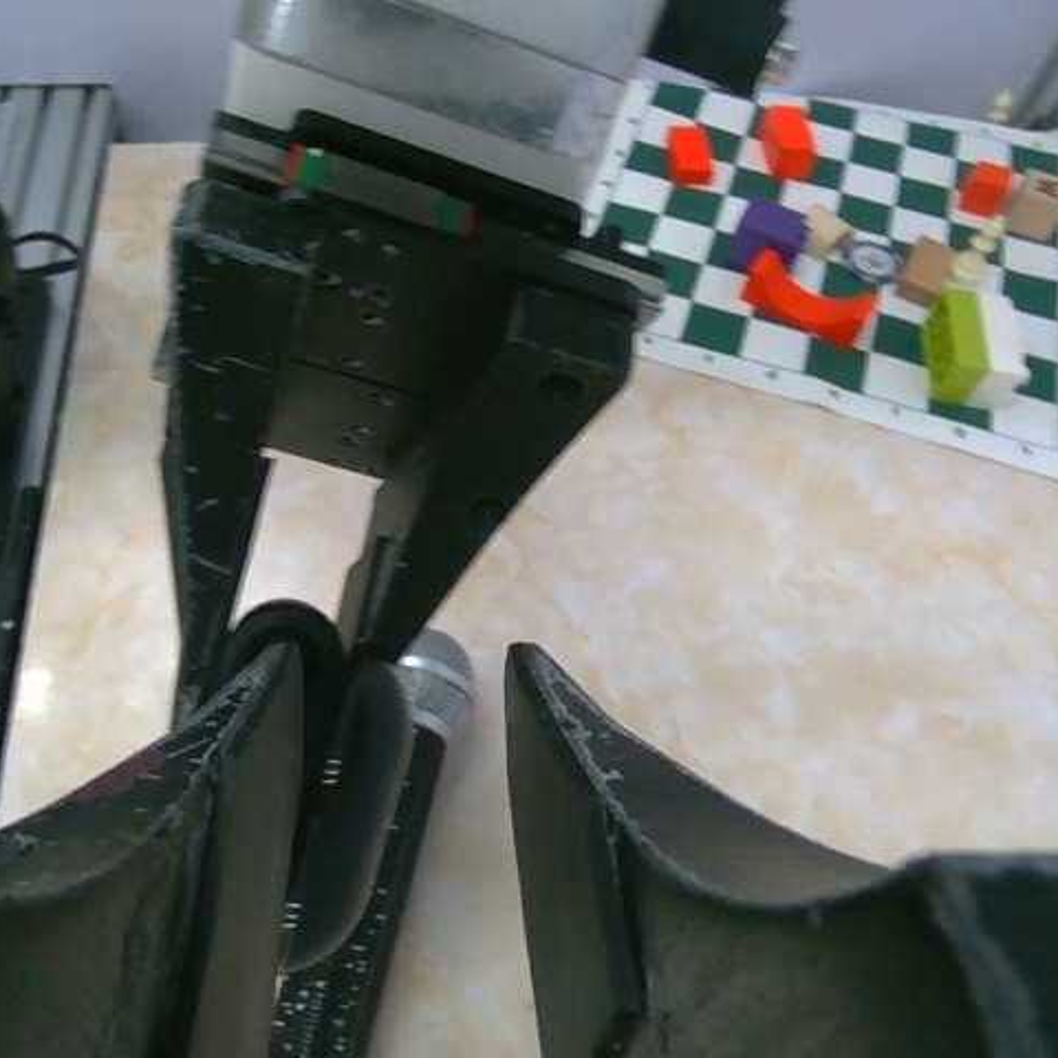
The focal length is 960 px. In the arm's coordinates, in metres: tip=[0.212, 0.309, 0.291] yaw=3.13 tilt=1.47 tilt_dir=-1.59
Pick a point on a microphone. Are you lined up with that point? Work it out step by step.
Microphone: pixel (336, 990)
Where the gripper would land if lowered straight down: (395, 746)
Error right in the image ≈ -0.011 m
Error up in the image ≈ -0.008 m
Image right, in the arm's axes = (cos(yaw), sin(yaw)) = (cos(3.13), sin(3.13)) = (-1.000, 0.012)
Image up, in the arm's axes = (-sin(yaw), cos(yaw)) = (-0.012, -1.000)
Move = error right × image right + error up × image up = -0.011 × (-1.000, 0.012) + (-0.008) × (-0.012, -1.000) = (0.011, 0.008) m
Target = tip + move = (0.212, 0.309) + (0.011, 0.008) = (0.223, 0.317) m
Length of the move = √(0.011² + 0.008²) = 0.014 m
Lined up (within 0.02 m)? 0.014 < 0.02, so yes
